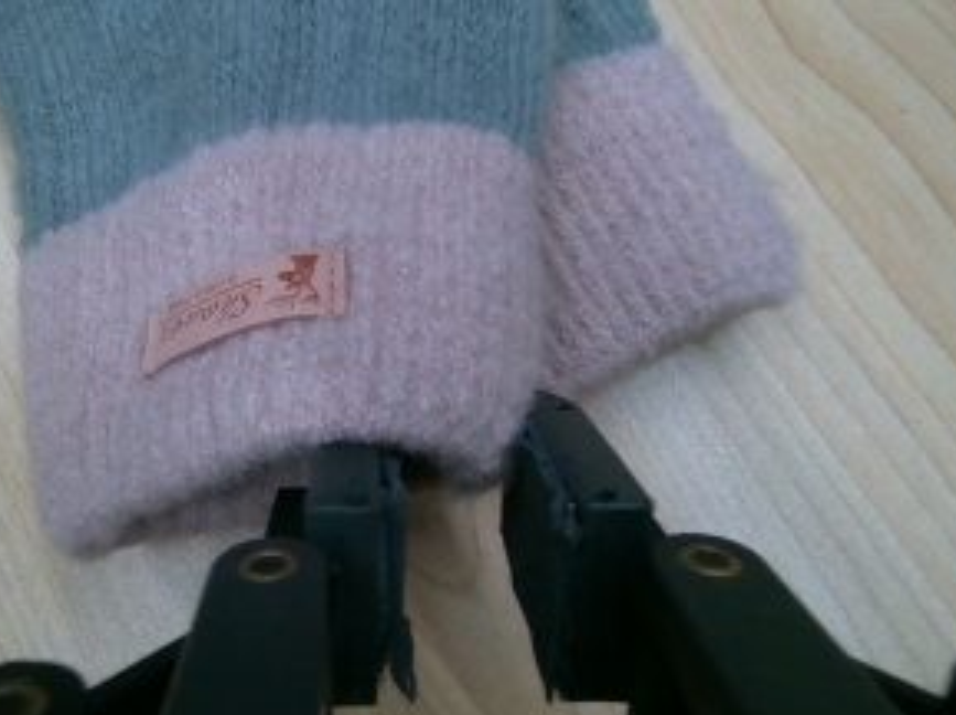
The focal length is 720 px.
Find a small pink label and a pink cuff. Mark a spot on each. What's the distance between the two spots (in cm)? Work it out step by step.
Small pink label: pixel (246, 309), depth ≈ 9.7 cm
Pink cuff: pixel (296, 362), depth ≈ 9.0 cm
Offset in the image plane ≈ 1.1 cm
Depth offset = 9.7 − 9.0 = 0.7 cm
Straight-line distance = √(offset in the image plane² + depth offset²) = √(1.1² + 0.7²) = 1.3 cm
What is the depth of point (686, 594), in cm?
6.5
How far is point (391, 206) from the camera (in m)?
0.100
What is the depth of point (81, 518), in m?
0.114
